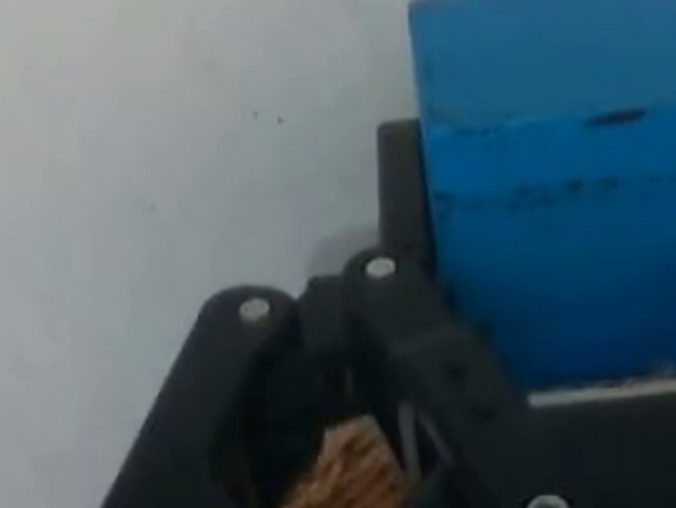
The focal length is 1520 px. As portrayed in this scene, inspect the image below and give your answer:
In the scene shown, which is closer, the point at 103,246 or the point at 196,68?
the point at 196,68

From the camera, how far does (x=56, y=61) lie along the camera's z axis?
0.39 metres

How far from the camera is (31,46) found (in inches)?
15.26

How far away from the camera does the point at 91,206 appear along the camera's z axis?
40.9 centimetres

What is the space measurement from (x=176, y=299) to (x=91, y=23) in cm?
8.0

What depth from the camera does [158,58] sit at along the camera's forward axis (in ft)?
1.27

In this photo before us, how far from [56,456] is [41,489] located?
0.53 inches

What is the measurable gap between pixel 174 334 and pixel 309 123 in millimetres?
76

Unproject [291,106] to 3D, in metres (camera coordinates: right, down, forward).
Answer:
(-0.012, -0.037, 0.392)

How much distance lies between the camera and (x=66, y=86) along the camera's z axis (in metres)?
0.39

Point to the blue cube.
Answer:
[592,168]

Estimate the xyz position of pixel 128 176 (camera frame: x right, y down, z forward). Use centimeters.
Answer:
(-5.4, -2.0, 40.4)

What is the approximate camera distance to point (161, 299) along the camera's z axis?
0.42 m

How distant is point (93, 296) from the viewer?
0.42 metres

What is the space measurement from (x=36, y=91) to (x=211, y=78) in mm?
45

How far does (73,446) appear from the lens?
0.45 meters
